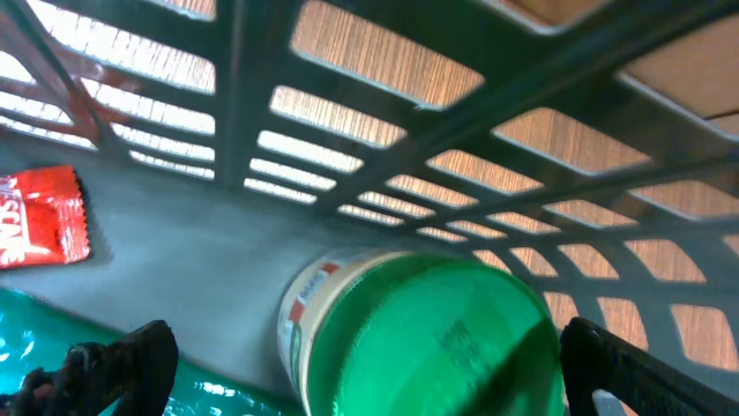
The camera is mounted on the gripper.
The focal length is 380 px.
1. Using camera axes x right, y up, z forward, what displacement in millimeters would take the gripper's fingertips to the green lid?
(16, 2, -8)
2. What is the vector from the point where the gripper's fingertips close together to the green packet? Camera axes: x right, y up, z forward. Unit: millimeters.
(-109, -7, 28)
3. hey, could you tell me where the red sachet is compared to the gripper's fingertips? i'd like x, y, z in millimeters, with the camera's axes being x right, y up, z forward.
(-113, 33, 33)
